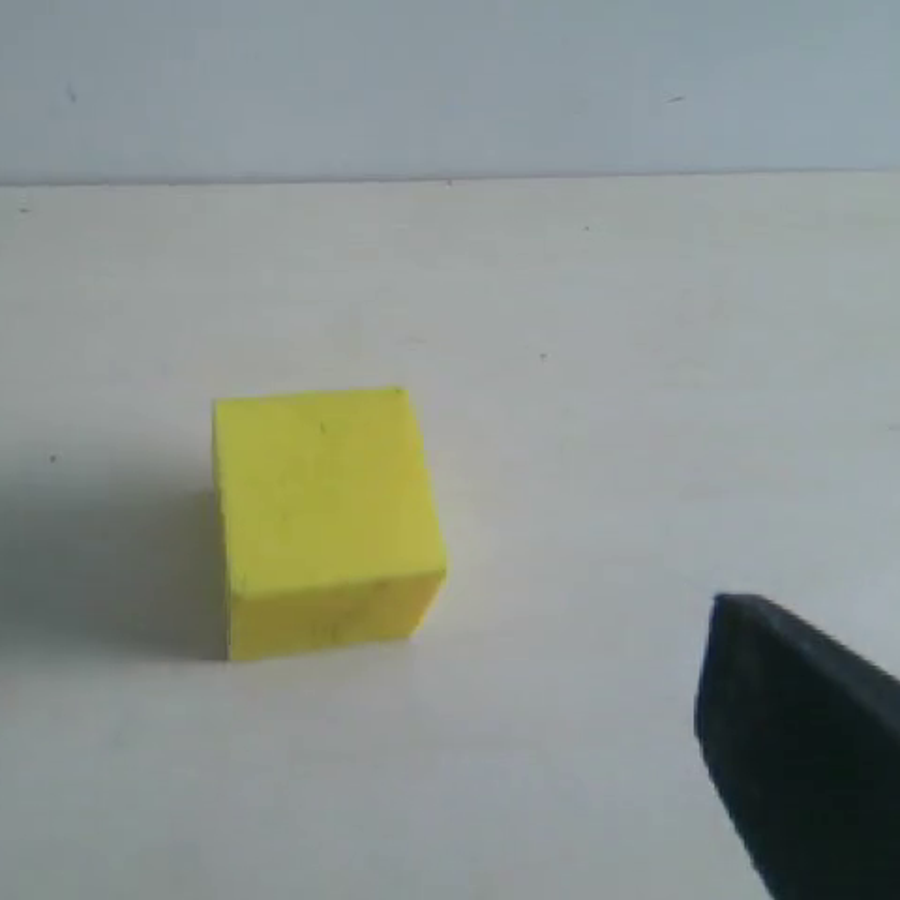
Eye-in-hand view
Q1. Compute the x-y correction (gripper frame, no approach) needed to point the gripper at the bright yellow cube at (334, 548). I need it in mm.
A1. Left 5 mm, down 51 mm.

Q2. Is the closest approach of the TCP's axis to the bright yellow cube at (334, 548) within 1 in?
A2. No.

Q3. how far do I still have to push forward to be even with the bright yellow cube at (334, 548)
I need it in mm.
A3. 119 mm.

